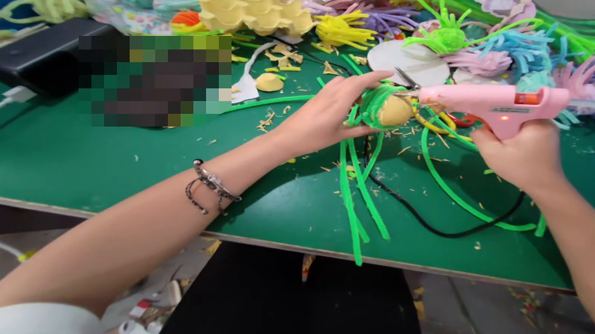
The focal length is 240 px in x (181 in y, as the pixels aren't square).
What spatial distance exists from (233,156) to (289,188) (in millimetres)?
73

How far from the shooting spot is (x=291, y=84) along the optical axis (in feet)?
1.089

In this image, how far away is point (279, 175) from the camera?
0.274 metres

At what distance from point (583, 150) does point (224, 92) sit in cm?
56.4

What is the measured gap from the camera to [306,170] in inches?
10.78

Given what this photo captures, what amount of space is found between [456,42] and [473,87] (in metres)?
0.259

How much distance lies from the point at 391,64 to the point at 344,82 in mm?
217

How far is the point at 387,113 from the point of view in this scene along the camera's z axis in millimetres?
209

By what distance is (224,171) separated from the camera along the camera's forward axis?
221mm

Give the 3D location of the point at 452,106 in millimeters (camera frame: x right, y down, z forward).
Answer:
(129, -65, 179)

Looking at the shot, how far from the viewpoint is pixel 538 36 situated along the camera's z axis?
0.861ft

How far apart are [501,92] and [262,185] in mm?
241

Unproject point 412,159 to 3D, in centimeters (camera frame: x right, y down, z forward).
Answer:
(13.9, -1.0, 28.0)

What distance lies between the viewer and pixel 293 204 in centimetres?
25.9

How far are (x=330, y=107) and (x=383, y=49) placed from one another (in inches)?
10.42

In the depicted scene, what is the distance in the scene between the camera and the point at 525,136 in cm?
17.2

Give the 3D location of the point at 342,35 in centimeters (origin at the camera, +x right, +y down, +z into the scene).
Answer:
(6.9, -27.8, 34.3)

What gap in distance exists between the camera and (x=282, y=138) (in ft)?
0.741
